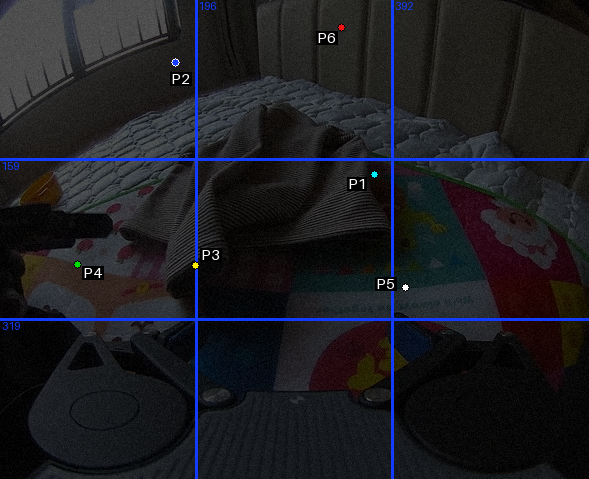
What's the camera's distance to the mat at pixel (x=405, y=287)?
23.8 centimeters
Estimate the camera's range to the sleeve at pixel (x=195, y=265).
22.1 centimeters
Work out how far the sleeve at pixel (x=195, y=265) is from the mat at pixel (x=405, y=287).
18.8 centimeters
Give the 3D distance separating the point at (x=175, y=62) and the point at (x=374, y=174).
161.1 centimeters
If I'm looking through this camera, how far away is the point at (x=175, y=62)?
126.1 centimeters
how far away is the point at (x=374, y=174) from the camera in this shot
36.2 centimeters
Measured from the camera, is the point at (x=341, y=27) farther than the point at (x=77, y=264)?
yes
